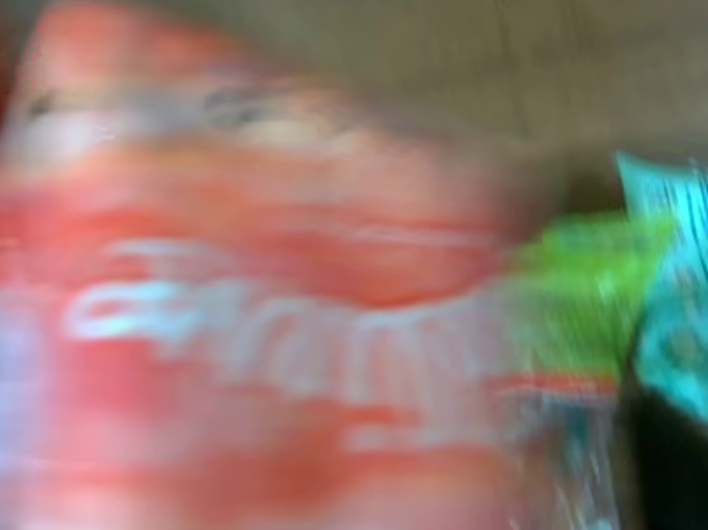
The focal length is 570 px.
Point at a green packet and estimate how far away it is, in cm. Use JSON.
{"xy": [589, 266], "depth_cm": 23.3}
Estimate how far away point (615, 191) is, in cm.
26.7
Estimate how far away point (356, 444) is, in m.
0.23
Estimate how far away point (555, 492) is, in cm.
23.5
